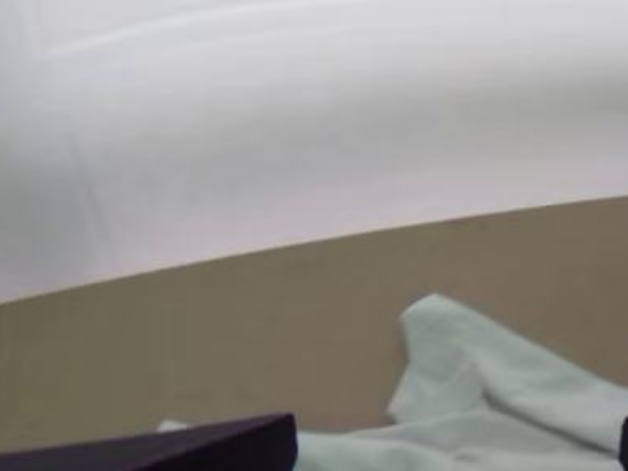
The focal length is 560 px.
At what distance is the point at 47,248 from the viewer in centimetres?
53.5

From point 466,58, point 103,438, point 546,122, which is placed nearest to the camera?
point 103,438

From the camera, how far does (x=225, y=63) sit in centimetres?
46.2

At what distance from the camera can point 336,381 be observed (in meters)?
0.428

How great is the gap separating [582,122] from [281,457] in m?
0.599

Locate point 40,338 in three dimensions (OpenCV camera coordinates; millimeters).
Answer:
(-265, 87, 477)

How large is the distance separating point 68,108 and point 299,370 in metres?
0.303

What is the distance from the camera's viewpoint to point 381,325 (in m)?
0.464

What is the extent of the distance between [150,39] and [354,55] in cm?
18.0

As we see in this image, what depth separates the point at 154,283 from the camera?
1.689 feet

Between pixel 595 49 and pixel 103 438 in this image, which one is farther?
pixel 595 49

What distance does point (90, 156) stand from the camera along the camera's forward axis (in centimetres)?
48.5

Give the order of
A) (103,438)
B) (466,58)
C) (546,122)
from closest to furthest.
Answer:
(103,438), (466,58), (546,122)

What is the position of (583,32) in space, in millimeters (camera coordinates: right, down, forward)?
(267, -219, 500)

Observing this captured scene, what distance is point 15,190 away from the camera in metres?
0.483

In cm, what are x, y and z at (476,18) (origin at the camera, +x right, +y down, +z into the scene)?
(14.1, -20.6, 47.4)

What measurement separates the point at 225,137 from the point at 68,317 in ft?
0.737

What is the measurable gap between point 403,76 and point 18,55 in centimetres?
35.1

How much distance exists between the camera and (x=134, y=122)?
476mm

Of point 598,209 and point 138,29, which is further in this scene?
point 598,209

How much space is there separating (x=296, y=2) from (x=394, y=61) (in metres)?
0.112

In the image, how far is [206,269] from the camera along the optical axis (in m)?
0.524

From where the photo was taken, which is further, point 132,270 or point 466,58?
point 132,270
